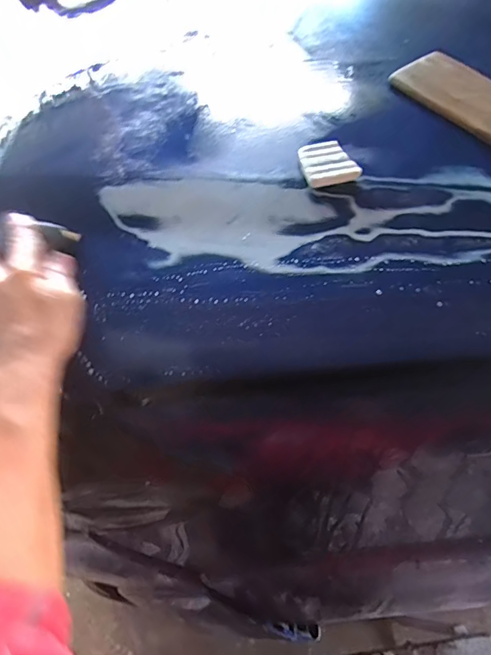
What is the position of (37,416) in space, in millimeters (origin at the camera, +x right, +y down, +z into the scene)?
(-158, 68, 336)

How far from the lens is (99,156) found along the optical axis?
505 mm

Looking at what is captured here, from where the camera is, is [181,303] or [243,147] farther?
[243,147]

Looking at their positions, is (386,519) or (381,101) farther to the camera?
(381,101)

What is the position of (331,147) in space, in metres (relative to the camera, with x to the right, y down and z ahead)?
(0.090, -0.189, 0.465)

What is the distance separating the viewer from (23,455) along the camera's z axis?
1.037ft

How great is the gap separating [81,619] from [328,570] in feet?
3.336

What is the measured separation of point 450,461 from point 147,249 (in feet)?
1.158

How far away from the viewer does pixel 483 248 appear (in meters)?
0.421

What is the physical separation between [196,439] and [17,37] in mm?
1602

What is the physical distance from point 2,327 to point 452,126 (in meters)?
0.502

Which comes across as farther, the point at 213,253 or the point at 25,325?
the point at 213,253

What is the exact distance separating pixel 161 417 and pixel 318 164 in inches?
11.87

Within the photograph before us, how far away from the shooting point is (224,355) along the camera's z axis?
39.3 centimetres

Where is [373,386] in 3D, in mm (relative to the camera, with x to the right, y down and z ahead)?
(117, 54, 405)

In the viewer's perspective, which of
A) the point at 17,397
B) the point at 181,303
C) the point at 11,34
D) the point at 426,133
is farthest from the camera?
the point at 11,34

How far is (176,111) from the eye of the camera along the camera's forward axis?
0.532 meters

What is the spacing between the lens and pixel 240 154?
0.488 m

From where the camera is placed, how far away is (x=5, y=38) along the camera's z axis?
143.0cm

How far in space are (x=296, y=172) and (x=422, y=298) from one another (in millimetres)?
188

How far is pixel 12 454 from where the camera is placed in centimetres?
31.4

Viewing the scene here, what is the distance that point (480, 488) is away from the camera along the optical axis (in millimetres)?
426

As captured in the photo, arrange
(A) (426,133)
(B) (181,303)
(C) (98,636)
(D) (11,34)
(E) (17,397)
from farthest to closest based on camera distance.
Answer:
(D) (11,34)
(C) (98,636)
(A) (426,133)
(B) (181,303)
(E) (17,397)
